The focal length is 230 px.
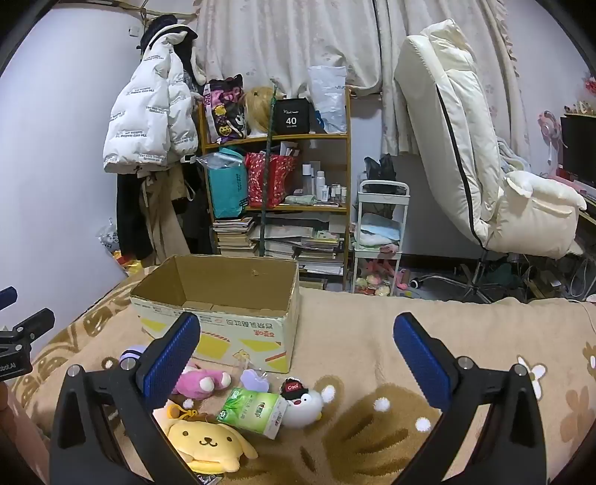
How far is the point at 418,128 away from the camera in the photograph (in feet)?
2.49

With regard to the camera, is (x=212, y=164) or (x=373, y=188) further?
(x=212, y=164)

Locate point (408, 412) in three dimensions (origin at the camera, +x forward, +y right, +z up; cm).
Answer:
(21.6, 14.3, -21.2)

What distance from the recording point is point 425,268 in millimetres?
1257

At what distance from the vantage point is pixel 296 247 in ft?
3.81

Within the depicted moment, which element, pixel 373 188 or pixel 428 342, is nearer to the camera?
pixel 428 342

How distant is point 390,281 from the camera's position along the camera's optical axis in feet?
3.45

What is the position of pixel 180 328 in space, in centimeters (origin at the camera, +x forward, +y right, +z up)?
(8.7, -5.1, -3.5)

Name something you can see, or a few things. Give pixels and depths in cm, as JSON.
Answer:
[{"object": "open box", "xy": [223, 298], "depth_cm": 42.2}, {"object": "blanket", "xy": [465, 328], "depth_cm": 33.0}]

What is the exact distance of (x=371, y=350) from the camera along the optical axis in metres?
0.33

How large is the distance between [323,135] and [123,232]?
1064mm

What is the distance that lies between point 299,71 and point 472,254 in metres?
1.45

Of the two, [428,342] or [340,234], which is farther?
[340,234]

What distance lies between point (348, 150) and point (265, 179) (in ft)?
1.22

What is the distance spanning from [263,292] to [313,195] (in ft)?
2.45

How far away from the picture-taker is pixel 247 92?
0.91 m

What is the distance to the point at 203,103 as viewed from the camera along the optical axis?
87.3 cm

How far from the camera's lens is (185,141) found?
86.7 centimetres
